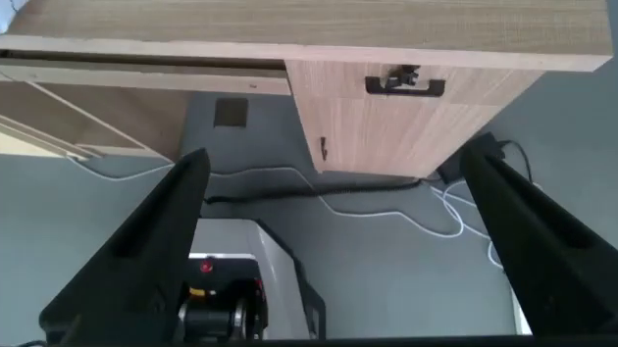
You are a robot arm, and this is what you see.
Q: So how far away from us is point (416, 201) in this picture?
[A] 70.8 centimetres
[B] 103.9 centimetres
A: [B] 103.9 centimetres
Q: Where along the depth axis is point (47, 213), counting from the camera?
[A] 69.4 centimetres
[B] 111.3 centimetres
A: [B] 111.3 centimetres
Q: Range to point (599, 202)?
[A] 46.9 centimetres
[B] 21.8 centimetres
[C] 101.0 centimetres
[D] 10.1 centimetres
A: [C] 101.0 centimetres
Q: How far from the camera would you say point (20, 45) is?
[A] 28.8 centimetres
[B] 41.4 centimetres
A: [B] 41.4 centimetres
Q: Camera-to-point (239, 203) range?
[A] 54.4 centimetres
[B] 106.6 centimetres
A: [B] 106.6 centimetres
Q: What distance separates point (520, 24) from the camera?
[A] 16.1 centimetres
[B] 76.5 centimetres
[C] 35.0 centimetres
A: [C] 35.0 centimetres
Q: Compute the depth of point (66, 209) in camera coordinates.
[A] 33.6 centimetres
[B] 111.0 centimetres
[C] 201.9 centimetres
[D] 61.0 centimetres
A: [B] 111.0 centimetres
